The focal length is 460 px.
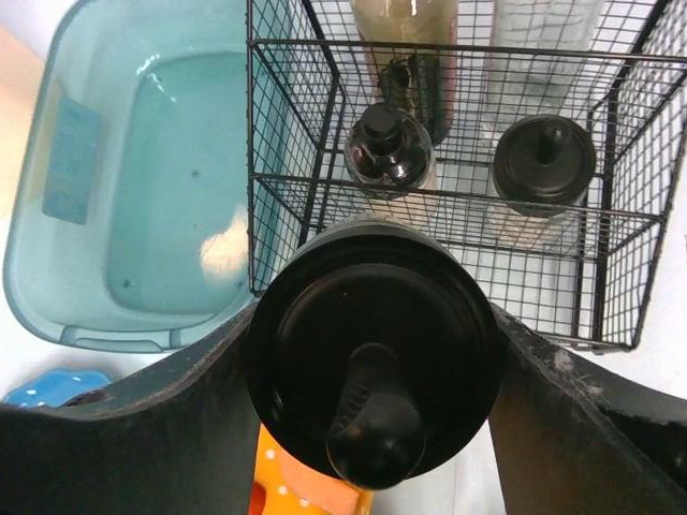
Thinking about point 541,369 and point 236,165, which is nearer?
point 541,369

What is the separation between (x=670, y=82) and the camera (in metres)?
0.255

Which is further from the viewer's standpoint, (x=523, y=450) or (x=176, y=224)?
(x=176, y=224)

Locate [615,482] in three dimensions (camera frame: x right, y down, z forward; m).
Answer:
(0.037, 0.031, 0.060)

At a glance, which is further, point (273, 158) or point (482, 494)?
point (273, 158)

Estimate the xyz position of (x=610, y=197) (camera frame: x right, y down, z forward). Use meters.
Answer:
(0.226, -0.050, 0.374)

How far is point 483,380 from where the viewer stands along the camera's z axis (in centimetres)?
10.9

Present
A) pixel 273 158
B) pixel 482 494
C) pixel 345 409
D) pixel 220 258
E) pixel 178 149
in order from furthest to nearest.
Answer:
pixel 178 149, pixel 220 258, pixel 273 158, pixel 482 494, pixel 345 409

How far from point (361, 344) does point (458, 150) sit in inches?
14.14

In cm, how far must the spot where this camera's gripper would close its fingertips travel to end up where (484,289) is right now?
28.4

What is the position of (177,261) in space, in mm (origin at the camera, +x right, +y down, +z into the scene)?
(-169, 4, 485)

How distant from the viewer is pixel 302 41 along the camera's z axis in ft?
0.906

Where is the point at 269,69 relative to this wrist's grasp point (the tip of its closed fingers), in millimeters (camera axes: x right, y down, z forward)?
(-59, -143, 161)

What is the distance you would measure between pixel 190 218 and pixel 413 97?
10.83 inches

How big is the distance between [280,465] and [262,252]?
183mm

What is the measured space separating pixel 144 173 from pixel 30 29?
0.278m

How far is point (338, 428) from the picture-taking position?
81 millimetres

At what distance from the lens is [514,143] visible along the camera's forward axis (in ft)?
0.934

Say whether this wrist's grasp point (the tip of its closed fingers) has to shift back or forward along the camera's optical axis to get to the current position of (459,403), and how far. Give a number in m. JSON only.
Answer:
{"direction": "back", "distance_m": 0.040}

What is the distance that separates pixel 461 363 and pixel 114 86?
0.546 meters

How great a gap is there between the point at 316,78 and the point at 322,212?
0.150m

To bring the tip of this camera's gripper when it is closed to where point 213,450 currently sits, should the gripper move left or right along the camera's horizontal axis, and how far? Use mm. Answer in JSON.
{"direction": "left", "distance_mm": 36}

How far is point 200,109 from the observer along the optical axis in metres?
0.521

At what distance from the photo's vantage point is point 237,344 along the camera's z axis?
11.0 cm

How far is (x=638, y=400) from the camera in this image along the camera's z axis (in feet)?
0.222

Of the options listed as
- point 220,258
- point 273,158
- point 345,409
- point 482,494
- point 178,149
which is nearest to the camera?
point 345,409

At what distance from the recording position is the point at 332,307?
10.8 cm
